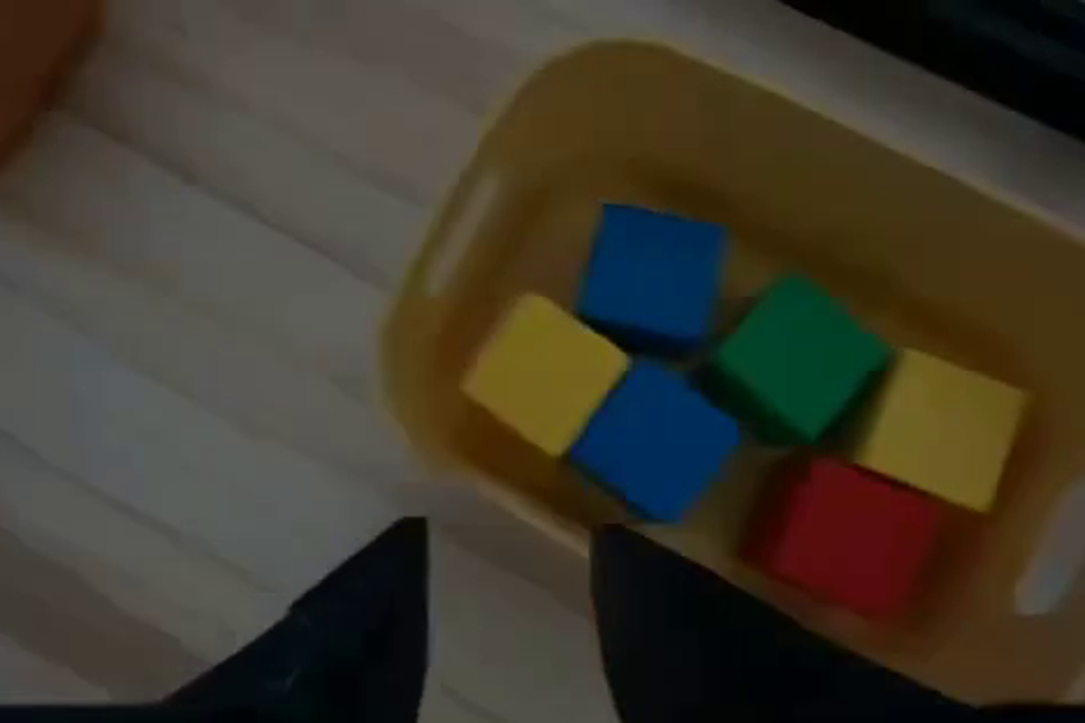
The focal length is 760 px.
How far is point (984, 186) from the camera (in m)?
0.15
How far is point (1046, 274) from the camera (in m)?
0.16
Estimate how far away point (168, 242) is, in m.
0.23
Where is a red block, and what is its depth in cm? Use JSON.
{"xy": [845, 524], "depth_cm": 17.4}
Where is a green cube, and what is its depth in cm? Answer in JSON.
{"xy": [794, 367], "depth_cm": 17.9}
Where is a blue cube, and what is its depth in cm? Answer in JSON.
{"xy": [654, 448], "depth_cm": 17.9}
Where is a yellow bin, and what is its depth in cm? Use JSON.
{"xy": [634, 126], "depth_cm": 18.1}
